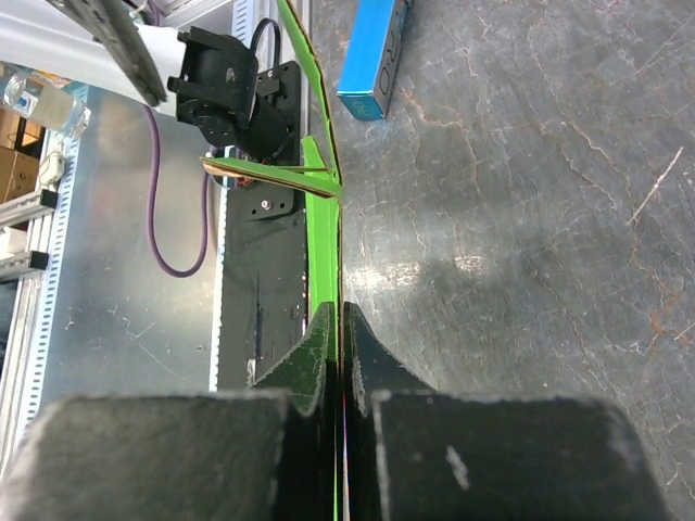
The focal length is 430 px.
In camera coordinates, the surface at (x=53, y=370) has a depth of 24.7 inches.
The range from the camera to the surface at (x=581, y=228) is 13.3 inches.
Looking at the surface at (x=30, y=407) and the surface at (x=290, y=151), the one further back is the surface at (x=30, y=407).
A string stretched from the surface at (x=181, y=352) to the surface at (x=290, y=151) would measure 10.7 inches.
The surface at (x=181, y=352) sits 20.1 inches from the camera.
